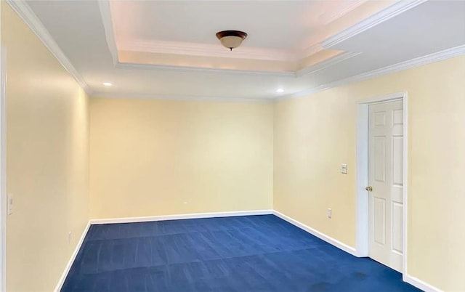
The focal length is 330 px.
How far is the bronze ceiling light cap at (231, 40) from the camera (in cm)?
339.8
